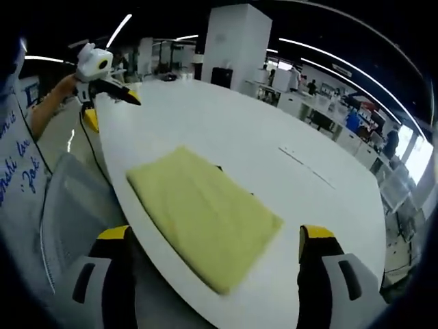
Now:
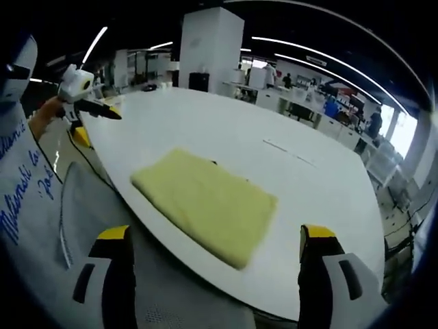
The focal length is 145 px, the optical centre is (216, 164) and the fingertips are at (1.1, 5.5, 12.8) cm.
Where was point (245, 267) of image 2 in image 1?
[229, 293]
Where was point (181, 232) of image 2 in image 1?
[166, 243]
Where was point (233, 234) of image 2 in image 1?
[222, 256]
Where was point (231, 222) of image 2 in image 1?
[223, 241]
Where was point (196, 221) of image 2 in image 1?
[183, 233]
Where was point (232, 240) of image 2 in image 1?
[220, 262]
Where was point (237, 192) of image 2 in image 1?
[237, 207]
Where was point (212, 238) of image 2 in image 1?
[197, 256]
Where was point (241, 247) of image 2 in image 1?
[228, 271]
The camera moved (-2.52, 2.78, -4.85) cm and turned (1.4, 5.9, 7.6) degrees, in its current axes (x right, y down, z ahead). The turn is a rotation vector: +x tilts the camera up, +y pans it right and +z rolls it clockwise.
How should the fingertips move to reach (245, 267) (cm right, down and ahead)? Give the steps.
Match in image 1: (229, 293)
Lens distortion: too large to triangulate
Depth ≈ 22.1 cm
Right of the camera ≈ 5.6 cm
Down from the camera ≈ 19.3 cm
From the fingertips = (right, down, depth) − fingertips = (5.6, 19.3, 22.1) − (1.1, 5.5, 12.8) = (4.5, 13.8, 9.3) cm
Between the fingers? no
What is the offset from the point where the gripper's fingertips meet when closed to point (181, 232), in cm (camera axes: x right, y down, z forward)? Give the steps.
Match in image 1: (166, 243)
Lens distortion: too large to triangulate
Depth ≈ 27.2 cm
Right of the camera ≈ -7.4 cm
Down from the camera ≈ 14.0 cm
From the fingertips = (right, down, depth) − fingertips = (-7.4, 14.0, 27.2) − (1.1, 5.5, 12.8) = (-8.5, 8.5, 14.4) cm
Between the fingers? no
